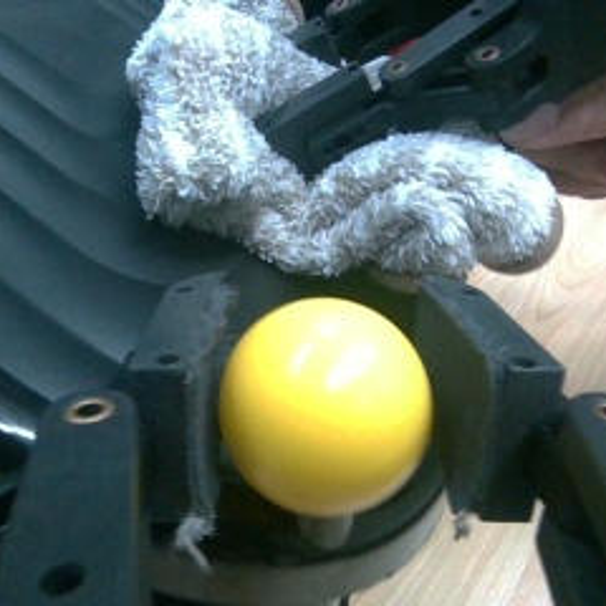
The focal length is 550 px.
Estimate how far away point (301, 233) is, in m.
0.154
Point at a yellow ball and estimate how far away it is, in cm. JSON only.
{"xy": [324, 407], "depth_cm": 7.1}
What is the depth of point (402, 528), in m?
0.107
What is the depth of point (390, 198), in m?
0.140
